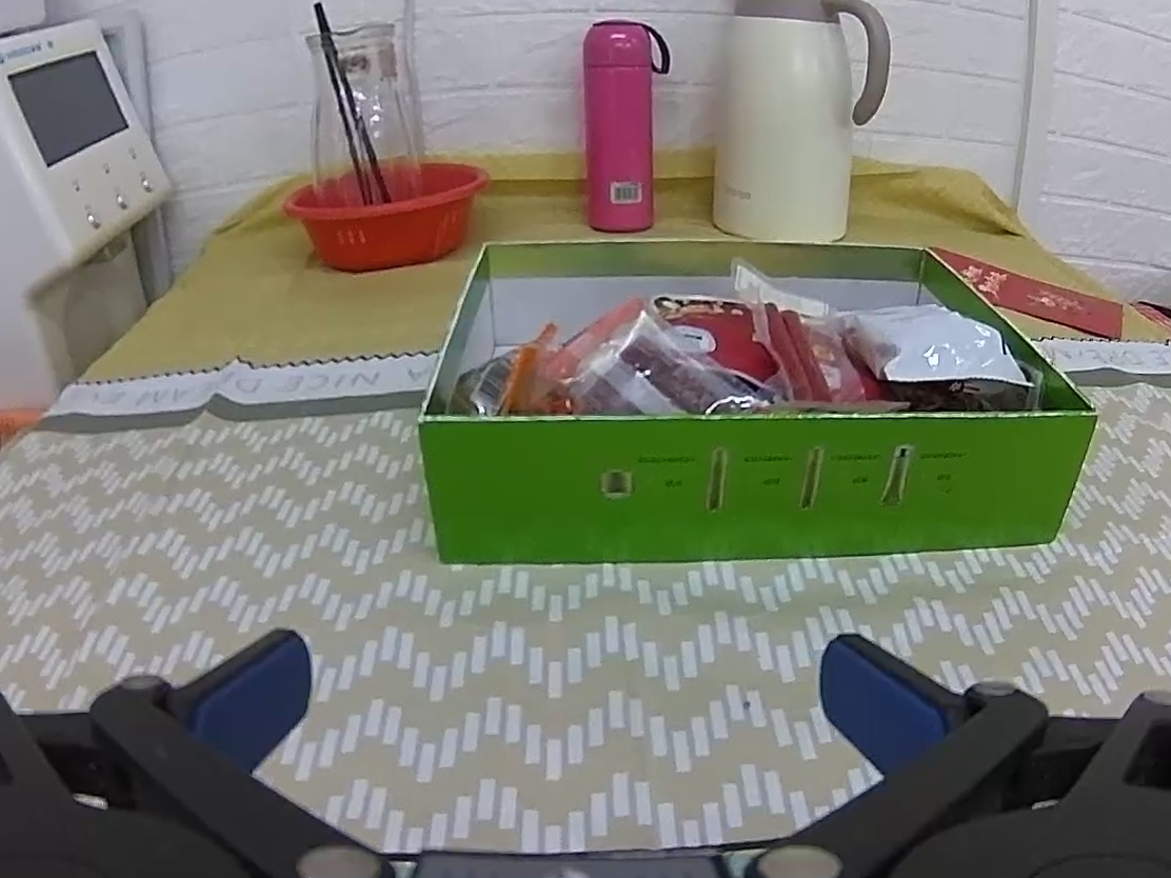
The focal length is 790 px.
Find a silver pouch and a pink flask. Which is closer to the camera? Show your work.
Silver pouch: pixel (945, 354), depth ≈ 32.0 cm
Pink flask: pixel (619, 128), depth ≈ 67.5 cm
Comparison: 32.0 < 67.5
Closer: silver pouch
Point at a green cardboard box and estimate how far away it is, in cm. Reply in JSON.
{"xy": [759, 502], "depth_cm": 30.0}
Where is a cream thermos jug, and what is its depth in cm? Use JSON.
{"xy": [791, 105], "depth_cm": 62.7}
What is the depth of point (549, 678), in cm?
26.8
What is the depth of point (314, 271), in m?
0.66
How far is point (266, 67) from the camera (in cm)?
69.0
